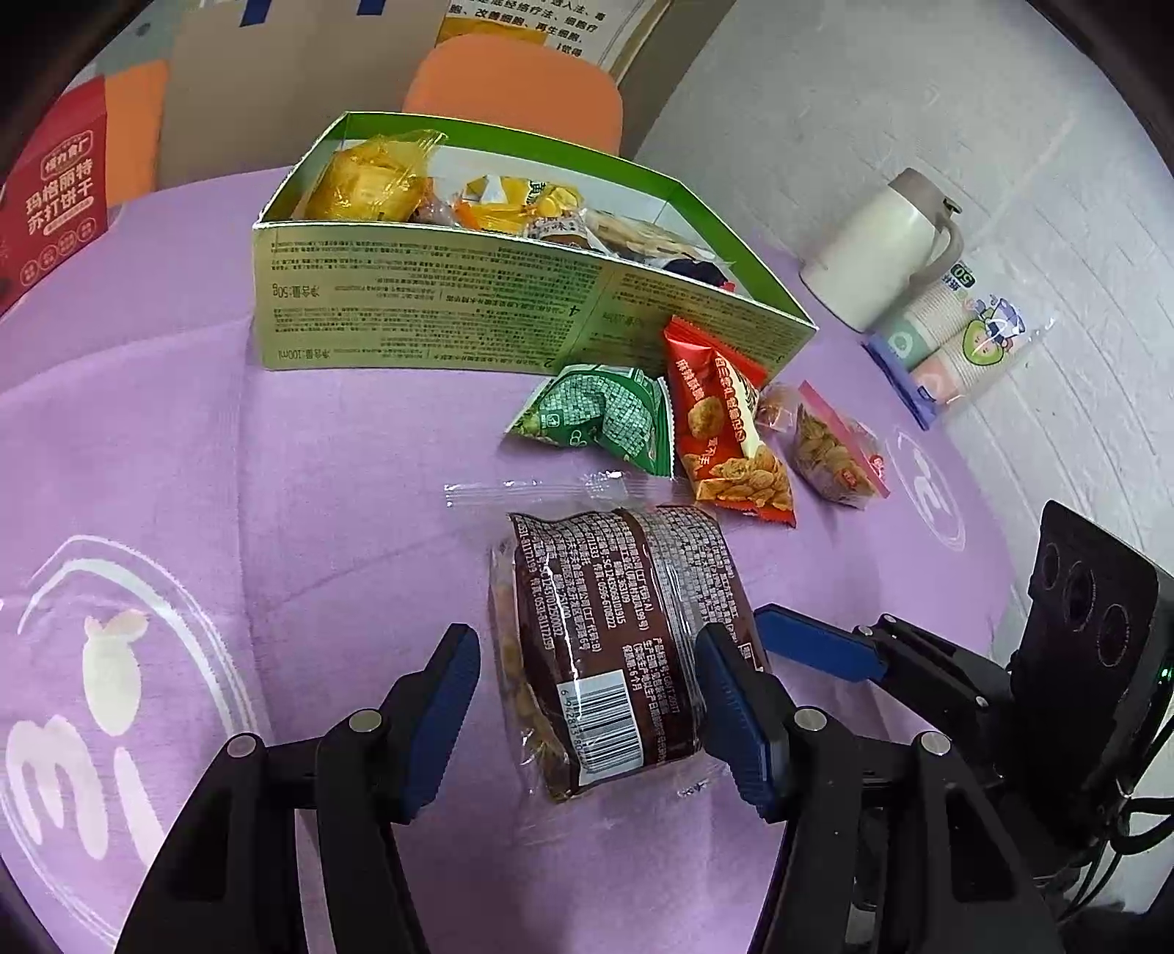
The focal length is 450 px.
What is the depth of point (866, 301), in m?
0.462
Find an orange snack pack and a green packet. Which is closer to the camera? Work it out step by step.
Orange snack pack: at (715, 385), depth ~ 18.2 cm
Green packet: at (617, 409), depth ~ 15.9 cm
Depths: 15.9 < 18.2
Closer to the camera: green packet
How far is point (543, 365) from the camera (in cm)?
19.3
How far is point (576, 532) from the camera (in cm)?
12.6
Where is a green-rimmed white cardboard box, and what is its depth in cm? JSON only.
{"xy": [344, 293], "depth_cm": 12.7}
